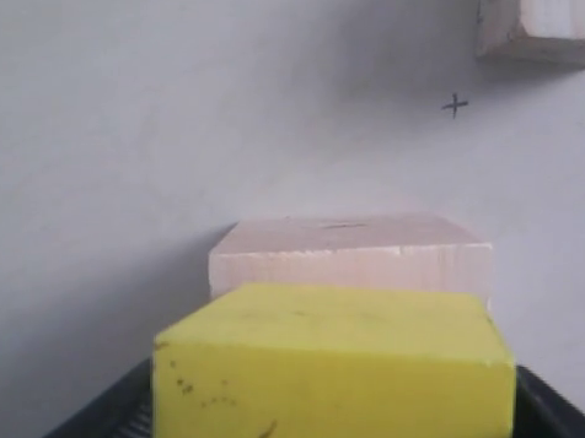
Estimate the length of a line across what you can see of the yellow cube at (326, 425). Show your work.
Actual size ≈ 5.5 cm
Opposite edges: (154, 425), (511, 425)
Apparent size = 511 - 154 = 357 px
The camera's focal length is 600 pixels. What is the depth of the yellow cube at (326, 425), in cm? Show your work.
Depth = focal length · actual size / apparent size = 600 · 5.5 / 357 = 9.2 cm
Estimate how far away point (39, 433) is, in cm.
25.4
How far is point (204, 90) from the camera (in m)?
0.235
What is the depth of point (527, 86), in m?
0.240
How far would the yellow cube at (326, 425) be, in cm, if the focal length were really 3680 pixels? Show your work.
Depth = focal length · actual size / apparent size = 3680 · 5.5 / 357 = 56.7 cm
